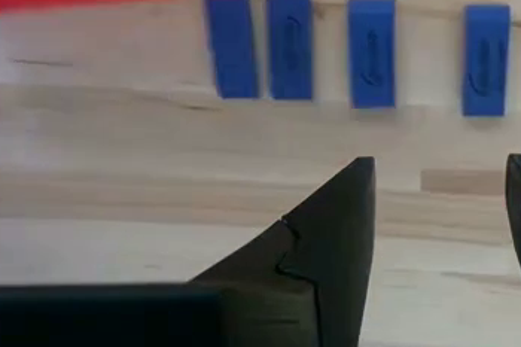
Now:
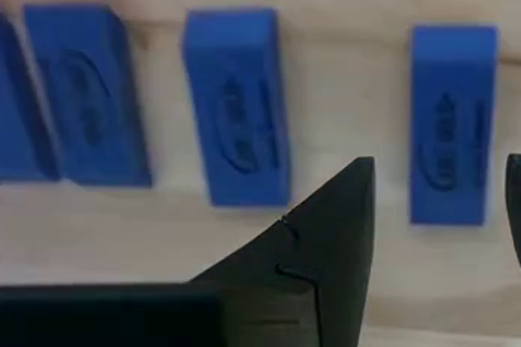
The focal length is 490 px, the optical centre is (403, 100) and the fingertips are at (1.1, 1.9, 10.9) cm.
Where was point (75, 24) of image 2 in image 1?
[293, 4]
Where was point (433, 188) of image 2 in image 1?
[477, 93]
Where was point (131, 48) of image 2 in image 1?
[314, 18]
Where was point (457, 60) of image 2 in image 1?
[490, 23]
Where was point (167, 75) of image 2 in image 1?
[332, 33]
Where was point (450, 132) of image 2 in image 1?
[486, 60]
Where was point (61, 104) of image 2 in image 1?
[276, 51]
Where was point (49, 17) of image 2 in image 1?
[280, 0]
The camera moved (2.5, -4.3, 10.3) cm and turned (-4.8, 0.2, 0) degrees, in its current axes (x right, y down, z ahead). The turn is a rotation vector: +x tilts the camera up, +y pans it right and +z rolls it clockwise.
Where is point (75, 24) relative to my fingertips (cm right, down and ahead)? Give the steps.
In image 1: (293, 4)
Lens distortion: small
Corrected for the turn = (293, 4) rotated by (4.8, -0.2, 0) degrees = (289, -40)
Parallax in x = 289 - 75 = 214 px
Pixels from centre = 289 - 403 = -114 px
Depth = (focal length * move right - pixels from centre * move ahead) / parallax = (490 * 2.5 - (-114) * 10.3) / 214 = (1225 - (-1174.2)) / 214 = 2399.2 / 214 = 11.2 cm
Right of the camera = (x - centre x) * depth / focal length = (75 - 403) * 11.2 / 490 = -7.5 cm
Down from the camera = (y - centre y) * depth / focal length = (24 - 100) * 11.2 / 490 = -1.7 cm
Offset = (right, down, depth) - fingertips = (-7.5, -1.7, 11.2) - (1.1, 1.9, 10.9) = (-8.6, -3.6, 0.3) cm
Between the fingers? no
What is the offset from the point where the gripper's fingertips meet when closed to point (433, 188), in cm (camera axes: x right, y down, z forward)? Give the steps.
In image 1: (477, 93)
Lens distortion: small
Corrected for the turn = (477, 93) rotated by (4.8, -0.2, 0) degrees = (476, 52)
Parallax in y = 52 - 188 = -136 px
Pixels from centre = 52 - 100 = -48 px
Depth = (focal length * move down - pixels from centre * move ahead) / parallax = (490 * (-4.3) - (-48) * 10.3) / (-136) = (-2107 - (-494.4)) / (-136) = -1612.6 / (-136) = 11.9 cm
Right of the camera = (x - centre x) * depth / focal length = (433 - 403) * 11.9 / 490 = 0.7 cm
Down from the camera = (y - centre y) * depth / focal length = (188 - 100) * 11.9 / 490 = 2.1 cm
Offset = (right, down, depth) - fingertips = (0.7, 2.1, 11.9) - (1.1, 1.9, 10.9) = (-0.4, 0.2, 1.0) cm
Between the fingers? maybe
